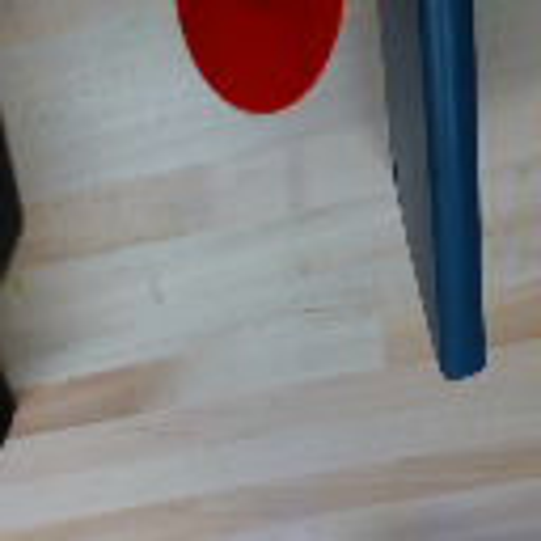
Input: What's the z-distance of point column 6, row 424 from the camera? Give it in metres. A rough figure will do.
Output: 0.39
